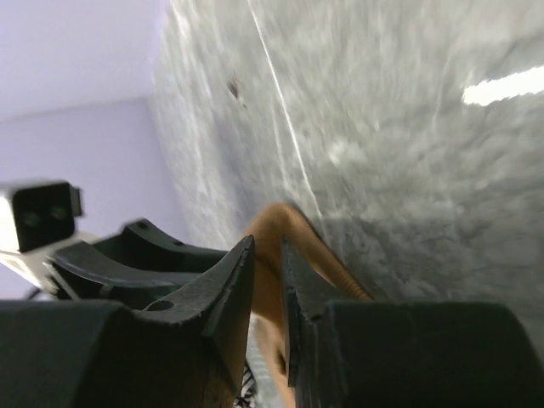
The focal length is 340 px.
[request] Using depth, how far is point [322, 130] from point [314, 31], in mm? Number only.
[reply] 31
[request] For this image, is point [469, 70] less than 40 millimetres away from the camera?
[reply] no
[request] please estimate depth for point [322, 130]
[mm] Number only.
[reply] 115
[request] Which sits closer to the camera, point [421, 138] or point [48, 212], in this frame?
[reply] point [421, 138]
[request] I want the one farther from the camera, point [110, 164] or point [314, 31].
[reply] point [110, 164]
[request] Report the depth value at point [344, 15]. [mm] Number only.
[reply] 88
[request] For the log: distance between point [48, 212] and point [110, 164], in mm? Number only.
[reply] 468
